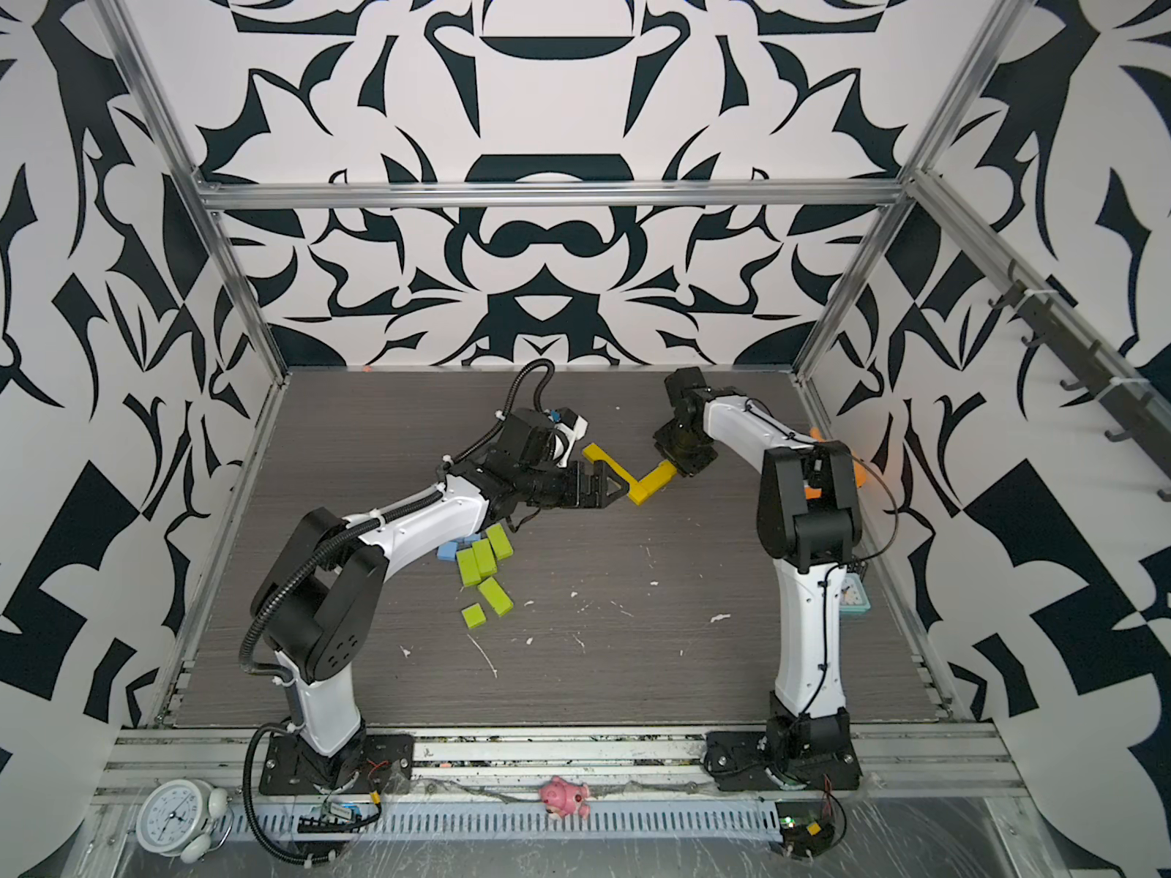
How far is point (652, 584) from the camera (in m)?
0.92
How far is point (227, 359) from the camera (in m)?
1.09
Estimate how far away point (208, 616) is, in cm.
89.9
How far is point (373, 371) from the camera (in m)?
1.26
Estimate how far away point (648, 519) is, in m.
1.00
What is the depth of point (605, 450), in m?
1.07
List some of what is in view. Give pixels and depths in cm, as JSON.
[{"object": "green block", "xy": [490, 590], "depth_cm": 90.2}, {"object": "small green cube", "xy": [474, 616], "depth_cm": 87.7}, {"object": "green block upright pair", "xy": [475, 563], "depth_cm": 93.2}]
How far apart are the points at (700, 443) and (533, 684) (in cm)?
45.3
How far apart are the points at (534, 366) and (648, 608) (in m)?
0.47
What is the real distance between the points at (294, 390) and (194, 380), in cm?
26.3
